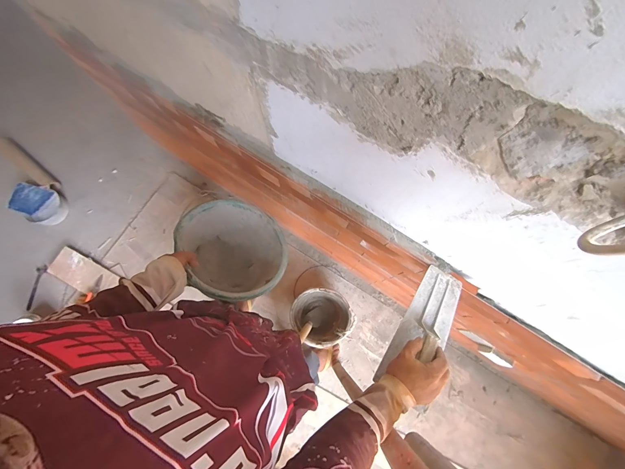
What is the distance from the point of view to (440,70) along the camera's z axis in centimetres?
28.7

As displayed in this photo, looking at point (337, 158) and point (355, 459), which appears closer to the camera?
point (355, 459)

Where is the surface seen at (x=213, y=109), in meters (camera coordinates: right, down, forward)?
(-0.258, -0.325, 0.726)

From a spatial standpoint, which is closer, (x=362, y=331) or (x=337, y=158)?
(x=337, y=158)

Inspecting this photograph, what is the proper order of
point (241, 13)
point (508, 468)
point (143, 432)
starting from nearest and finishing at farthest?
1. point (143, 432)
2. point (241, 13)
3. point (508, 468)

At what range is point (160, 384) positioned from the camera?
22.9 centimetres

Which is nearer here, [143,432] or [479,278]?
[143,432]

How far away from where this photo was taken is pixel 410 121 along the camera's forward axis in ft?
1.22

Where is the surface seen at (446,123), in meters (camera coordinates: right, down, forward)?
(0.164, -0.136, 0.343)

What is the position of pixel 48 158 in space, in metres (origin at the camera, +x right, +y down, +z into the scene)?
(-1.513, -0.432, 1.603)

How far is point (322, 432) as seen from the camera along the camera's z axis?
0.45 meters

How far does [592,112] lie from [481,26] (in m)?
0.12

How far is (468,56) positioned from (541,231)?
277mm

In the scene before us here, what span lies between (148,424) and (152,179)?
1.60 m

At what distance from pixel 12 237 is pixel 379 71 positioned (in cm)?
200.4

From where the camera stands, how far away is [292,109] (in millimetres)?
512

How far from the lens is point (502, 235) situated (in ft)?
1.51

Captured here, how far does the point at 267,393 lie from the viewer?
1.091 ft

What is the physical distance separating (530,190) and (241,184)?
993 millimetres

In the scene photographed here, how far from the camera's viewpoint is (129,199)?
1511 millimetres

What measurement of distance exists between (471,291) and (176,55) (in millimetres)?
850

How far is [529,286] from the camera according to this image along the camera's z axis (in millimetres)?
570

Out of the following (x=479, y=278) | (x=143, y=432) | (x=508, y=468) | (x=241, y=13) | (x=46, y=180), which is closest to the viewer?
(x=143, y=432)
